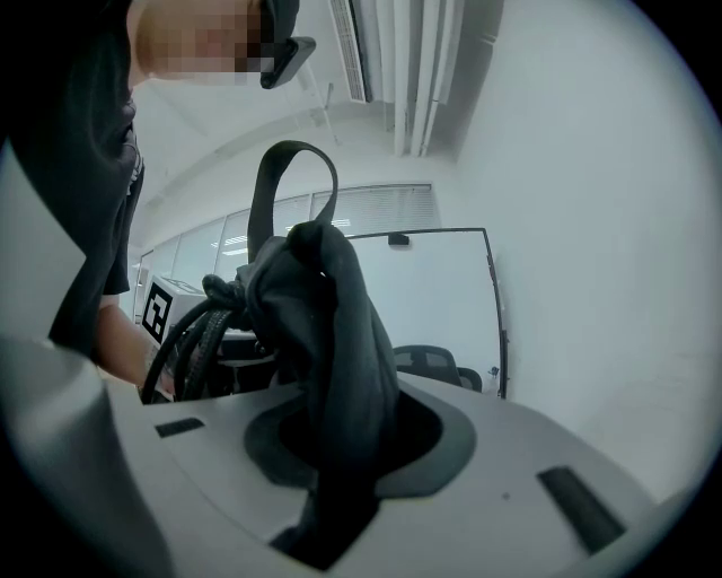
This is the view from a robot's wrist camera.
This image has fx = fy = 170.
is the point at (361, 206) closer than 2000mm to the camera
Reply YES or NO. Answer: YES
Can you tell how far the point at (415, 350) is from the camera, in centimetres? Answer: 70cm
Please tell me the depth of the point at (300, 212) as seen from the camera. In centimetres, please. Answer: 147cm
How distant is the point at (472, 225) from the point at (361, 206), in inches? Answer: 38in
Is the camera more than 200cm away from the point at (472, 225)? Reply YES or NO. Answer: NO
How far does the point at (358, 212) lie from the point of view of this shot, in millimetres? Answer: 1401mm
